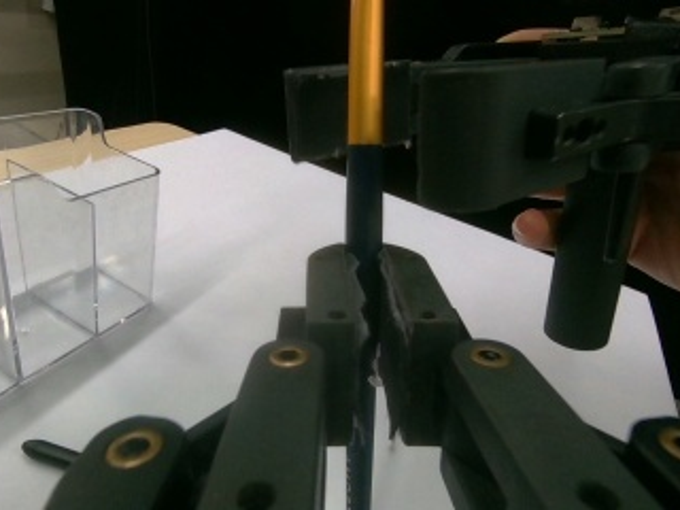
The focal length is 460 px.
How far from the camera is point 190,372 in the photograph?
23.2 cm

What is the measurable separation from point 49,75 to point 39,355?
1.55 metres

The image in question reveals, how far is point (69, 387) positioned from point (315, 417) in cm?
20.6

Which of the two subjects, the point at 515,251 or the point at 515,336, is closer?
the point at 515,336

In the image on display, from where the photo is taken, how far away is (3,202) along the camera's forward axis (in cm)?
15.7

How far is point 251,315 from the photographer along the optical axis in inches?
11.15

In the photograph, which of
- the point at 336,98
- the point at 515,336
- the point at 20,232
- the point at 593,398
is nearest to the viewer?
the point at 336,98

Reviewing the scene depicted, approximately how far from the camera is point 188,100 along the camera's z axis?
115.5cm

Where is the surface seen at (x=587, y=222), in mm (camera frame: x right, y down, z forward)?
(90, -12, 171)

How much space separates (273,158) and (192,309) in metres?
0.28

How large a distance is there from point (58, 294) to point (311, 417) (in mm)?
194

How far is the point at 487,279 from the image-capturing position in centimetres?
39.8

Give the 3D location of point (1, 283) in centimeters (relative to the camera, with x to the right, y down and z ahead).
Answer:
(-13.0, 1.1, 16.9)

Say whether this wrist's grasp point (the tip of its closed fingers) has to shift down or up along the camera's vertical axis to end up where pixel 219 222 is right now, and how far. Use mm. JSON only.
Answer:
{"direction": "up", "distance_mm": 33}

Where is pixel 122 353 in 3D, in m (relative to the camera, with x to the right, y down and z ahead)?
(-0.112, 0.051, 0.231)

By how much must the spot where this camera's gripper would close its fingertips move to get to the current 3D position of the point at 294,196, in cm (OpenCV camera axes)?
(-5.0, -6.3, 33.2)

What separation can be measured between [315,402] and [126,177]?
22.2cm

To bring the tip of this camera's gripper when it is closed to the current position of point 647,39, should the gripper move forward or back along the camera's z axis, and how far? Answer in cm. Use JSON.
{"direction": "forward", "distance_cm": 2.4}

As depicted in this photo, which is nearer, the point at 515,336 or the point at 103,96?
the point at 515,336

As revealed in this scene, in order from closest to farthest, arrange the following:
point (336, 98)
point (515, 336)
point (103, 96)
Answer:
point (336, 98) < point (515, 336) < point (103, 96)

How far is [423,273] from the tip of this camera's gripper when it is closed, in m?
0.04

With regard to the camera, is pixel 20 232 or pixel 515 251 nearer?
pixel 20 232

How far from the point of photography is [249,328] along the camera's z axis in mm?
272

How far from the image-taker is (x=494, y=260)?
432 millimetres

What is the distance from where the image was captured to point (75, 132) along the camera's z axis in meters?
0.23

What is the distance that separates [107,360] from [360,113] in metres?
0.20

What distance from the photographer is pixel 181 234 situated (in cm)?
34.0
